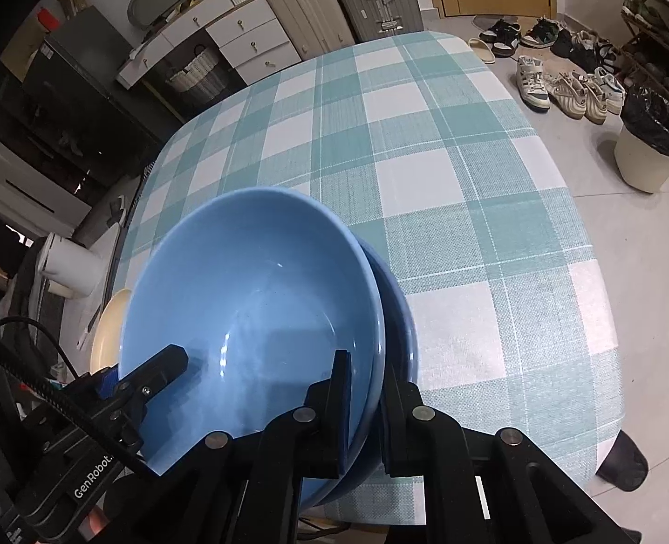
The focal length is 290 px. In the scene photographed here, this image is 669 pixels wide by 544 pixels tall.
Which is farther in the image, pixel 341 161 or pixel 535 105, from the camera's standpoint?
pixel 535 105

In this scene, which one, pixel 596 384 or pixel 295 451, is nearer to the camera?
pixel 295 451

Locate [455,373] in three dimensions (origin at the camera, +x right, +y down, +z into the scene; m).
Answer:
(0.087, 0.073, 0.185)

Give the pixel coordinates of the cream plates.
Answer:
[109, 329]

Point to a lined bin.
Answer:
(650, 144)

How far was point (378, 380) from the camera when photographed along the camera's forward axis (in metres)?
0.09

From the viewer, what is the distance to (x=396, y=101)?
0.32m

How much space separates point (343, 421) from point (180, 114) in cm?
213.3

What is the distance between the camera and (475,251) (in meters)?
0.21

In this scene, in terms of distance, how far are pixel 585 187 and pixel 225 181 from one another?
3.030 ft

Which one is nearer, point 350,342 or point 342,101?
point 350,342

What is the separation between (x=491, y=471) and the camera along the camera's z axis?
5.6 centimetres

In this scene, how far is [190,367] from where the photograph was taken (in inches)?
6.92

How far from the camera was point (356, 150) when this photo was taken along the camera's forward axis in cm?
30.3

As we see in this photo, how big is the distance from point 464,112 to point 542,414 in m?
0.32

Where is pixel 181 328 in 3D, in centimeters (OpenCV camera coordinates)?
(-10.9, 3.8, 17.9)

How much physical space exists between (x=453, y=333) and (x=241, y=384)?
15.9 cm

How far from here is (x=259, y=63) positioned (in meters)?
1.22

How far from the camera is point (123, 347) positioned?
14.3cm
